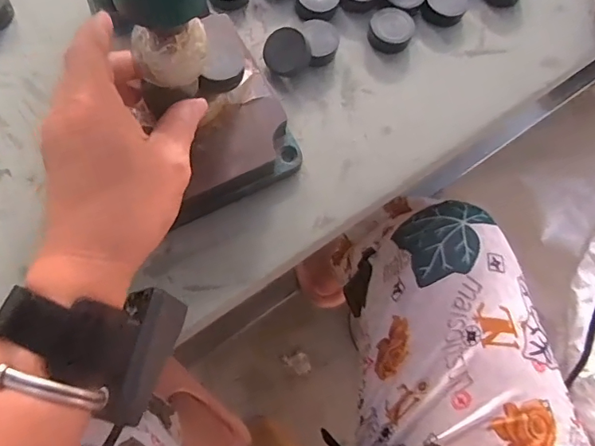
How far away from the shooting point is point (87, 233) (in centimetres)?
20.8

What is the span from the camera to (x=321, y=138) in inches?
13.27

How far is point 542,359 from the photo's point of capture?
0.387m

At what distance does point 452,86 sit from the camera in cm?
37.0

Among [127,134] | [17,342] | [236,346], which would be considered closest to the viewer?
[17,342]

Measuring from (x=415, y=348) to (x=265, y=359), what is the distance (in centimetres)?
61.5

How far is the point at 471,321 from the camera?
0.383 m

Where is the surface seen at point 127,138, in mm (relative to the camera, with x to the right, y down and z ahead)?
(-79, -39, 212)

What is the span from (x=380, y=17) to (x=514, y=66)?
0.111 metres

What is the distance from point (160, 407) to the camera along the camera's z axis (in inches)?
19.63

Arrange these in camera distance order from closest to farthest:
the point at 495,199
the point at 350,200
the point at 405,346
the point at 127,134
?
the point at 127,134 → the point at 350,200 → the point at 405,346 → the point at 495,199

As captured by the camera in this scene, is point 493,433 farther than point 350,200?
Yes

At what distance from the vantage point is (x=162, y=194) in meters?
0.227

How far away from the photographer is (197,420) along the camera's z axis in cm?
68.7

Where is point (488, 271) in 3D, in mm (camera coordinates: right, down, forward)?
(145, 37, 390)

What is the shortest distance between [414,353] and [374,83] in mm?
214

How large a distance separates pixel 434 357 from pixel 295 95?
0.227m

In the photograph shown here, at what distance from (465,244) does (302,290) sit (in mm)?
466

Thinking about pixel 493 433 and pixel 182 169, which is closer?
pixel 182 169

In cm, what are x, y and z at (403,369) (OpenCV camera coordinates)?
(8.3, 11.7, 40.4)

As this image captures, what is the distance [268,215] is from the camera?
31.7 cm

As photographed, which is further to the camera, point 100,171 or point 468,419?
point 468,419

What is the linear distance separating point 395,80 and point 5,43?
0.294 metres
